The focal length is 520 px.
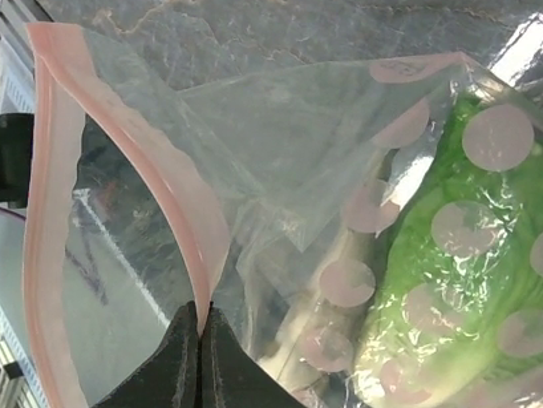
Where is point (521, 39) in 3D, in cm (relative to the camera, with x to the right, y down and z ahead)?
(13.6, -9.0, 31.2)

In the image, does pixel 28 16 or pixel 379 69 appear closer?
pixel 379 69

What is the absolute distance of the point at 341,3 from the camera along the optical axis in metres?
0.377

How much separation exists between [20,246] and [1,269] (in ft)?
0.309

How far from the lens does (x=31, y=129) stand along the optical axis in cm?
45.8

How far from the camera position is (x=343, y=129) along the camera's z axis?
395mm

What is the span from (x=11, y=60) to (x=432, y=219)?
62.6 cm

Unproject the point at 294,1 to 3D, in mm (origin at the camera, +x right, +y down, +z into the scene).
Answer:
(15, -149, 401)

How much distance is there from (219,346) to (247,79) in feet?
1.159

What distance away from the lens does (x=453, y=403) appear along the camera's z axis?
335mm

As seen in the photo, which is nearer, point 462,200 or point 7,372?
point 462,200

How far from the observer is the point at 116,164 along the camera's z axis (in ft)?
1.808

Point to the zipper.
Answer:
[52,193]

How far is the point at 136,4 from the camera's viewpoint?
20.29 inches

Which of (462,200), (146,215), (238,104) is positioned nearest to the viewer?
(462,200)

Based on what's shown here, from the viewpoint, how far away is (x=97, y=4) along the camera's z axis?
0.555 metres

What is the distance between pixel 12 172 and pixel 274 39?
9.96 inches

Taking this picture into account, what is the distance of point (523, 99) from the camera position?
0.969 feet
